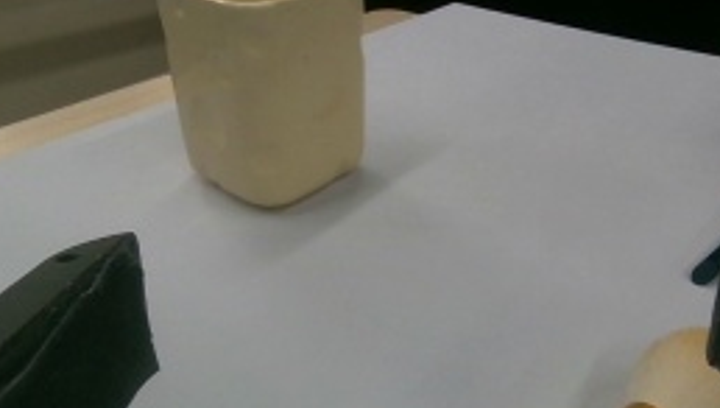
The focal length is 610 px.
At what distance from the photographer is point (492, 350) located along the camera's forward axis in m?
0.237

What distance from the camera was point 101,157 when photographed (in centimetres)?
37.5

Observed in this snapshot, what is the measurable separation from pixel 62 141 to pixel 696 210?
1.254 feet

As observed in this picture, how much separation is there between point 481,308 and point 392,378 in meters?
0.055

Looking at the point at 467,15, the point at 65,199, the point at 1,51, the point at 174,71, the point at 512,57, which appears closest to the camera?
the point at 174,71

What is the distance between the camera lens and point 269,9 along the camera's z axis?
0.860 feet

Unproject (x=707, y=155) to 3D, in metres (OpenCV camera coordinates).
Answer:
(0.215, -0.030, 0.371)

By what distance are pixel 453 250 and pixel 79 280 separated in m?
0.232

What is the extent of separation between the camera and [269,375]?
227mm

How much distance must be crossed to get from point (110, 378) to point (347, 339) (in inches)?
6.63

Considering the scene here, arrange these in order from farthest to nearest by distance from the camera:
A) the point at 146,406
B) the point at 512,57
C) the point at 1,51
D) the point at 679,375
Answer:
1. the point at 1,51
2. the point at 512,57
3. the point at 146,406
4. the point at 679,375

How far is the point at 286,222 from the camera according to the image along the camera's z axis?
12.40 inches

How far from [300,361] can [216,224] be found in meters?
0.106

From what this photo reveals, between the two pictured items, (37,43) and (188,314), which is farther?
(37,43)

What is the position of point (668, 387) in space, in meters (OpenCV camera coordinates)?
(0.093, 0.055, 0.180)

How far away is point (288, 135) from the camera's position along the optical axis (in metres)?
0.297

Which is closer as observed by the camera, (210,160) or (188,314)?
(188,314)

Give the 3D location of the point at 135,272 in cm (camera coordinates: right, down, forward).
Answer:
(-3.2, 1.0, 8.8)

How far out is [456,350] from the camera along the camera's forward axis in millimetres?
237

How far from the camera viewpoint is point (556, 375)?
0.739 feet

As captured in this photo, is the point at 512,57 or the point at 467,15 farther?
the point at 467,15

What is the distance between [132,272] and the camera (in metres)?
0.087

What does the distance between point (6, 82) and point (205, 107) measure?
133.2 centimetres
